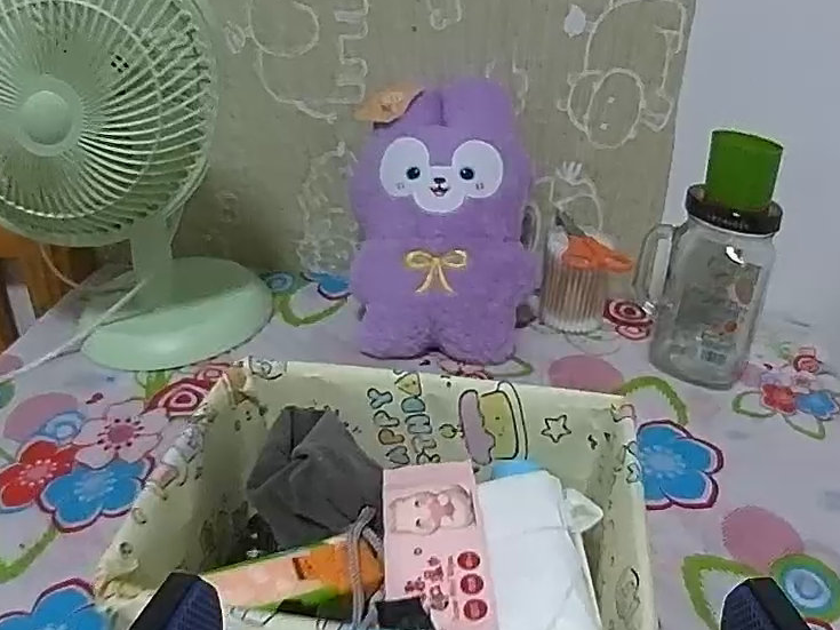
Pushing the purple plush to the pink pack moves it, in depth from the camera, closer
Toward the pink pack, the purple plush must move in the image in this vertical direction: down.
